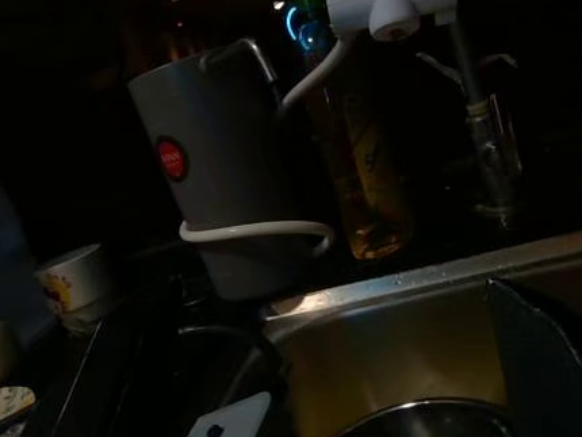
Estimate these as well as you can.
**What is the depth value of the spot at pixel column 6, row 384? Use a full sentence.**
The spot at pixel column 6, row 384 lies at roughly 21.7 inches from the camera.

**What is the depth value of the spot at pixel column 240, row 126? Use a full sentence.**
The spot at pixel column 240, row 126 lies at roughly 20.5 inches from the camera.

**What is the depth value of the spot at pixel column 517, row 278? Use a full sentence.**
The spot at pixel column 517, row 278 lies at roughly 17.5 inches from the camera.

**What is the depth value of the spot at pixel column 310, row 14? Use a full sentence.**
The spot at pixel column 310, row 14 lies at roughly 20.2 inches from the camera.

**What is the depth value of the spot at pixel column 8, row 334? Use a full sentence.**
The spot at pixel column 8, row 334 lies at roughly 22.0 inches from the camera.

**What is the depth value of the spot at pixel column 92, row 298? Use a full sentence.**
The spot at pixel column 92, row 298 lies at roughly 26.4 inches from the camera.

